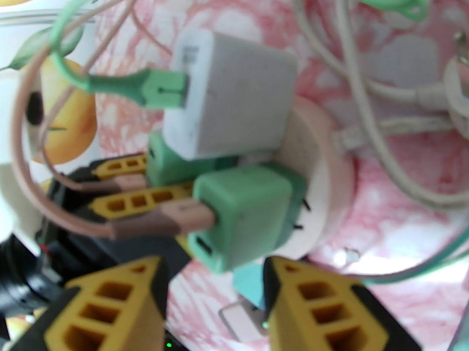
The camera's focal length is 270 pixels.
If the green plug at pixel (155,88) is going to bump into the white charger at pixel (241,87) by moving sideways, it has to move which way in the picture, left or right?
right
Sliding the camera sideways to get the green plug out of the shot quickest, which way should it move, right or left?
right
